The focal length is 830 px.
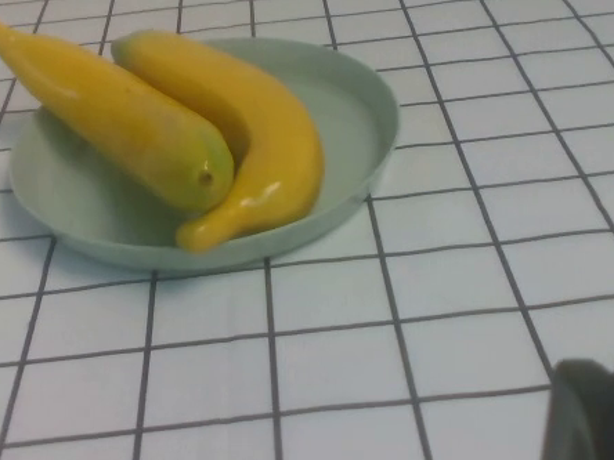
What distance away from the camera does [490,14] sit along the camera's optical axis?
48.4 cm

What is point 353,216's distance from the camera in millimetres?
352

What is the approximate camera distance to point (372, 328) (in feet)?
0.990

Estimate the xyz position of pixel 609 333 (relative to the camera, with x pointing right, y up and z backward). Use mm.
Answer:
(104, -36, -291)

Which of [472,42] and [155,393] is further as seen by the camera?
[472,42]

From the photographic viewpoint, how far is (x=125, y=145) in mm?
342

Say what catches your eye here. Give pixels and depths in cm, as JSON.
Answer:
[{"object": "green plate", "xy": [358, 112], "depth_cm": 40.4}]

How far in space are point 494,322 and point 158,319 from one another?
0.409ft

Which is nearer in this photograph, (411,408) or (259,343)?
(411,408)

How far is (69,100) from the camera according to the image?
1.205 ft

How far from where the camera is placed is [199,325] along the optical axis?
31.0cm

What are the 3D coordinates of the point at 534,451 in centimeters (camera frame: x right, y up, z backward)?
(7.0, -6.8, -25.6)

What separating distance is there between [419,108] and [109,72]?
0.491ft

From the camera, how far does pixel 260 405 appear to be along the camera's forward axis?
27.8cm

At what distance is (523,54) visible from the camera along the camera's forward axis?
1.462ft

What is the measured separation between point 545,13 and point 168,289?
0.283 metres

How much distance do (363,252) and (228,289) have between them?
56mm

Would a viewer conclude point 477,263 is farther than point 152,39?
No
